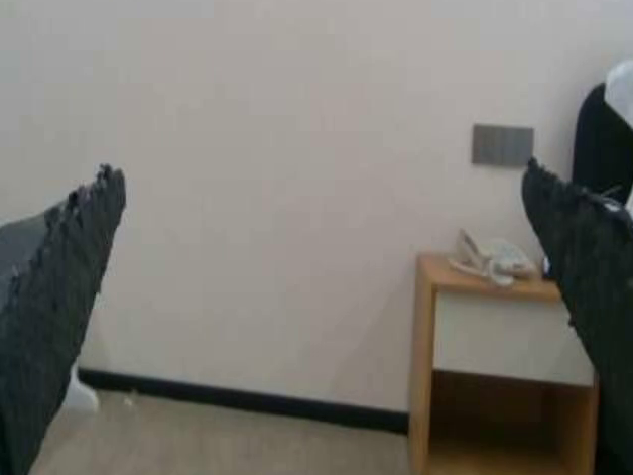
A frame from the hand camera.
Prompt: Could you estimate how far the spot at <486, 114> is from the camera in cm? Tell me briefly.
Response: Somewhere near 144cm.

Prompt: Could you estimate how far the spot at <80, 156> is from the camera in cm? Tell me briefly.
Response: Somewhere near 154cm.

Prompt: Could you estimate how far the spot at <396, 108> is from the camera in cm? Tell me briefly.
Response: Somewhere near 146cm.

Prompt: Could you estimate how far the spot at <346, 374> is from the camera in cm? Tell me briefly.
Response: Somewhere near 156cm.

Prompt: Could you estimate how far the spot at <428, 169> is from the camera in cm? Tell me briefly.
Response: Somewhere near 147cm.

